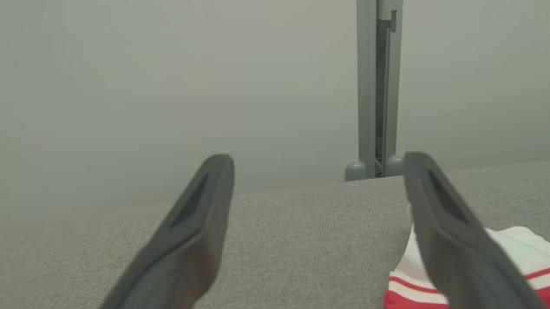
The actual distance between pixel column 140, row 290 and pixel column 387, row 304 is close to twenty-four centimetres.
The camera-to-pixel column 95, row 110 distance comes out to seventy-two centimetres.
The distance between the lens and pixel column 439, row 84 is seventy centimetres.
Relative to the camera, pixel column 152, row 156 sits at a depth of seventy-six centimetres.
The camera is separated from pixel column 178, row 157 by seventy-six centimetres.
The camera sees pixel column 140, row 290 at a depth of seven centimetres.
